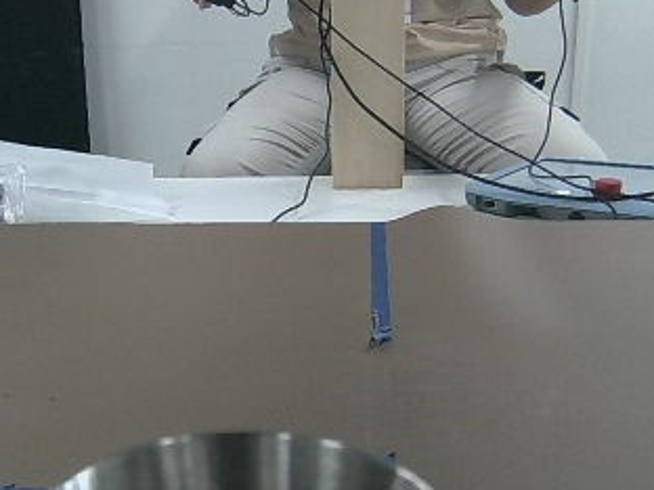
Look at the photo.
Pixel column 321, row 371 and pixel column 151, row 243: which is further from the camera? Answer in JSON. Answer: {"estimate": "pixel column 151, row 243"}
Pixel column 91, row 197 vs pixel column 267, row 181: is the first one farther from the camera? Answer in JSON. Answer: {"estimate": false}
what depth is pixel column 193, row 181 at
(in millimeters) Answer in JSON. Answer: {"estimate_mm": 1399}
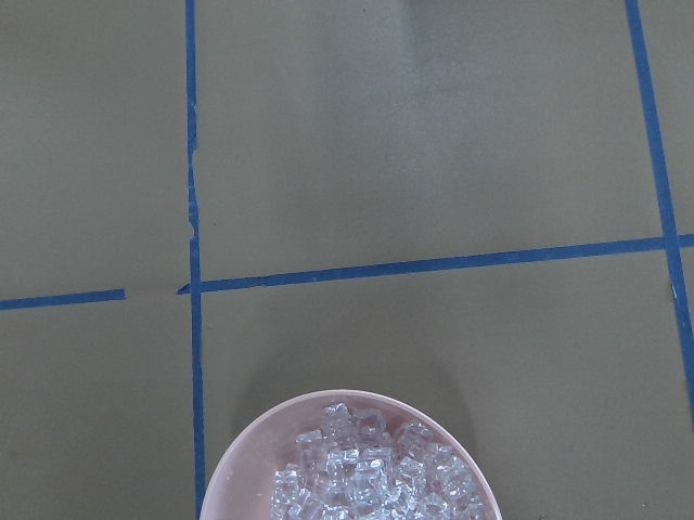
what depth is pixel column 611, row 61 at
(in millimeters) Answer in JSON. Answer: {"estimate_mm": 424}
